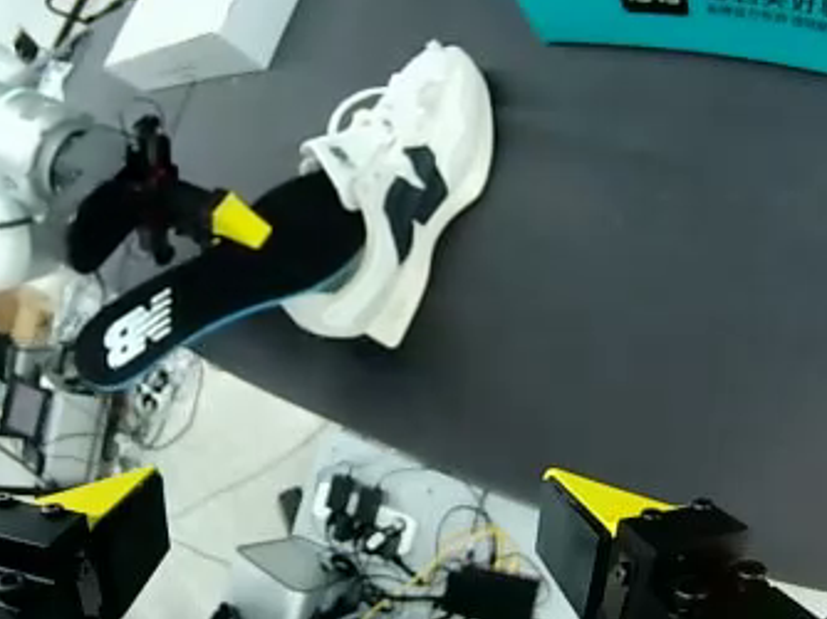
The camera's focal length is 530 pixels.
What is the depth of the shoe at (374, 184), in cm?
45.0
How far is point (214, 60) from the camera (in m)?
0.70
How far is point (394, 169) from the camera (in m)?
0.41
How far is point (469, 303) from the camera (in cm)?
43.6
